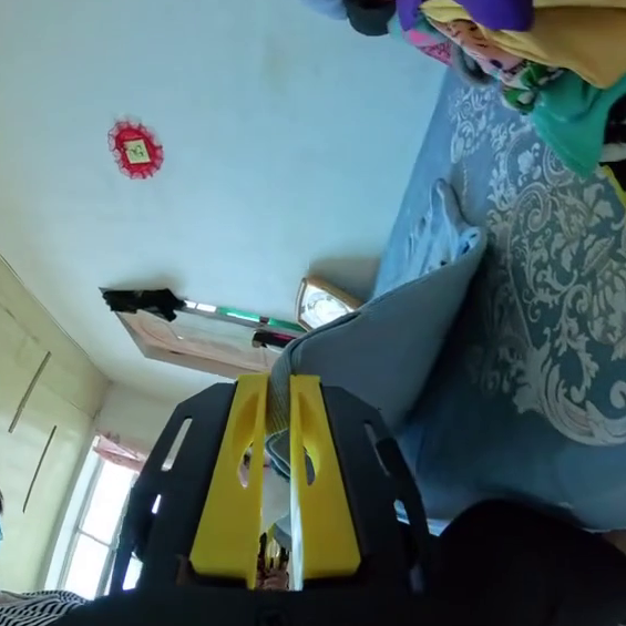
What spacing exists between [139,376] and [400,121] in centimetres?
428.9

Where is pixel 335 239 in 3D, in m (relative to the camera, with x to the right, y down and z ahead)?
(0.119, -0.386, 1.642)

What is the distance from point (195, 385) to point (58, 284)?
6.519 feet

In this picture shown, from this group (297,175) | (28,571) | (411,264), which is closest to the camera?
(411,264)

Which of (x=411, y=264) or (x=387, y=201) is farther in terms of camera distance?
(x=387, y=201)

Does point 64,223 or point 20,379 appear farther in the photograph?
point 20,379

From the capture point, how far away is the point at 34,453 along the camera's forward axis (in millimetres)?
2658

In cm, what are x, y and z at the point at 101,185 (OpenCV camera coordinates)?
(-119.8, -82.2, 152.5)

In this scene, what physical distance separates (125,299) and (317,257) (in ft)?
5.367

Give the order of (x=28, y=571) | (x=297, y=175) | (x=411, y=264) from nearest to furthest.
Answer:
(x=411, y=264) < (x=297, y=175) < (x=28, y=571)

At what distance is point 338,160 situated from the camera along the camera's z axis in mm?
1293

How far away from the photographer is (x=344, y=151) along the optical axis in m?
1.258

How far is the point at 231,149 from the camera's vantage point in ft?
4.352

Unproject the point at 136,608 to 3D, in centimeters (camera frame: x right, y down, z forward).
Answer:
(-3.0, 5.0, 3.1)

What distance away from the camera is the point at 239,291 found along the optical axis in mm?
2130

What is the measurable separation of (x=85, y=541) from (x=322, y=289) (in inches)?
198.01

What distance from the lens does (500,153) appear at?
0.511 m

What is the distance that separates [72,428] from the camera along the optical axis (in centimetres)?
344.0

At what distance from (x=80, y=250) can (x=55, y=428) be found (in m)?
2.831

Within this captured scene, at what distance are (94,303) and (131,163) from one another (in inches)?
70.96

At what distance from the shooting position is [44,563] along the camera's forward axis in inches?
93.95

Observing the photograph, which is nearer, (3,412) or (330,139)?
(330,139)

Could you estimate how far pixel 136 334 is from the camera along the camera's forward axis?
3021mm
